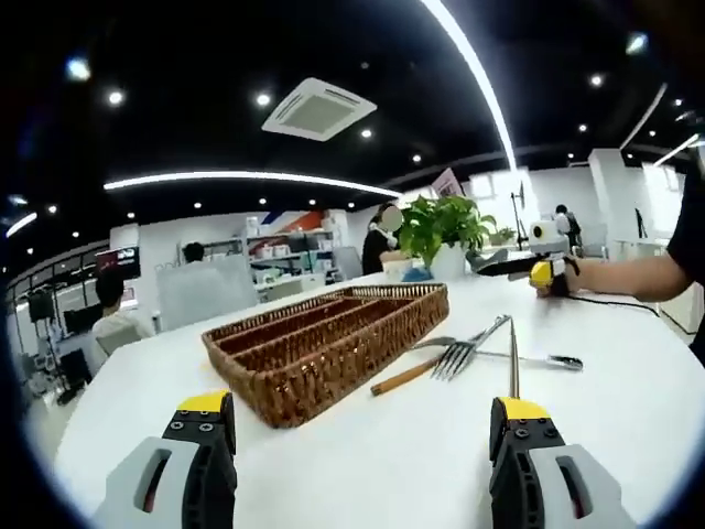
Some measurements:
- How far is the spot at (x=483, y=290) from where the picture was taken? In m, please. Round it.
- About 0.50m.
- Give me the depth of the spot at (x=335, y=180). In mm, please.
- About 4135mm.
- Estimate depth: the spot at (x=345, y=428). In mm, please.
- About 152mm.
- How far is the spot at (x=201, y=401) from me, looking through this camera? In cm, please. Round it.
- About 8cm.
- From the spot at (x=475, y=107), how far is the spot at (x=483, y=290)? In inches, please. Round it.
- About 121in.
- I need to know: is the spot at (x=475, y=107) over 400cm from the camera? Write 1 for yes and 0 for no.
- 0
